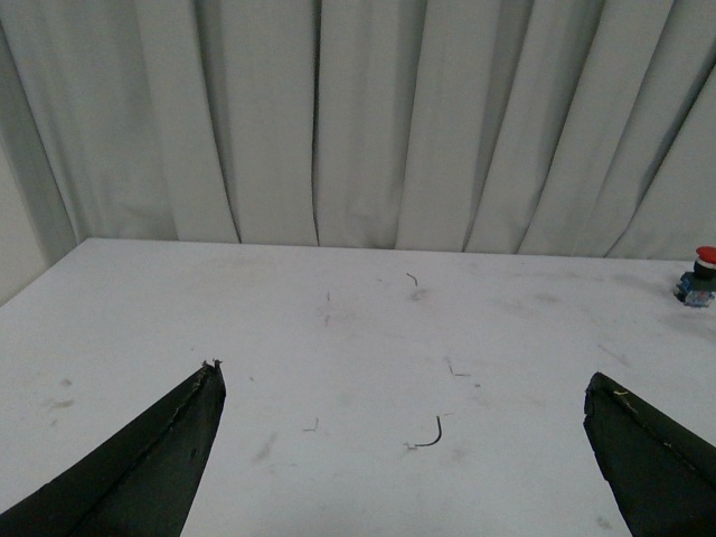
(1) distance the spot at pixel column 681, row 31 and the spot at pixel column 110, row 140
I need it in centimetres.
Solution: About 71.6 centimeters.
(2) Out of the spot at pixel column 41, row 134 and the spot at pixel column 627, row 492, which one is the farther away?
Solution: The spot at pixel column 41, row 134.
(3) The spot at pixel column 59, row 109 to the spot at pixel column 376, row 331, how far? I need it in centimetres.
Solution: About 49.9 centimeters.
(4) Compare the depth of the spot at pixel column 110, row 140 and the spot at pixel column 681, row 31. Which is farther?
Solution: The spot at pixel column 110, row 140.
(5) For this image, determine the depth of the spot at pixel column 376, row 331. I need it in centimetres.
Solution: About 52.9 centimeters.
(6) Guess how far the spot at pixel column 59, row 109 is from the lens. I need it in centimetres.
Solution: About 57.4 centimeters.
